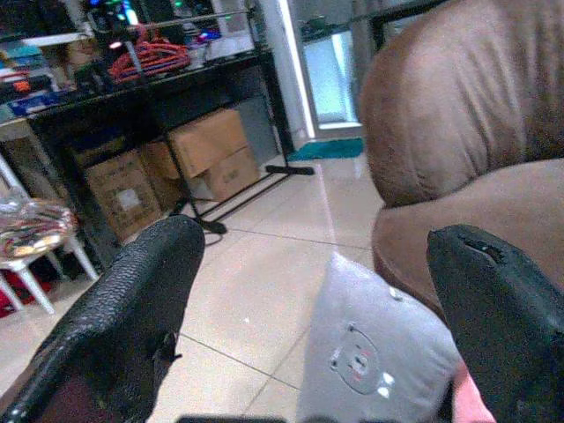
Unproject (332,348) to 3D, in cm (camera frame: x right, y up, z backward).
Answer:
(6.3, -19.4, -50.8)

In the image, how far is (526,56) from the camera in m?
0.675

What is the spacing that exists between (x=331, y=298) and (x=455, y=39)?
535mm

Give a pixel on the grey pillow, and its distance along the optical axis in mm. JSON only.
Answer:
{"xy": [371, 353], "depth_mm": 458}

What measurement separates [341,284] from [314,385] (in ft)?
0.507

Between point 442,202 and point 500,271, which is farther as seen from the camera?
point 442,202

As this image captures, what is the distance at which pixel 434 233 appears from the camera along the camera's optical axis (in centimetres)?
10.3

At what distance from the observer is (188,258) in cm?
8.8

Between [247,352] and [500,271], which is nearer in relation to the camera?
[500,271]

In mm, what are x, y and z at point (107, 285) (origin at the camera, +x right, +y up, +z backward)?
(-33, -13, -65)

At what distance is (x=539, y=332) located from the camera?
0.202 ft

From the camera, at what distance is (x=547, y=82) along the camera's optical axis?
26.48 inches

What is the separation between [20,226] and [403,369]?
1376mm

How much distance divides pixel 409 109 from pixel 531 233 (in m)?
0.275

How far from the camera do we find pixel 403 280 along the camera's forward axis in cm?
53.9

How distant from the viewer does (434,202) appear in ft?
2.128

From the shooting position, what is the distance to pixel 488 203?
1.894 ft

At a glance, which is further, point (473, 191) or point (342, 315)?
point (473, 191)
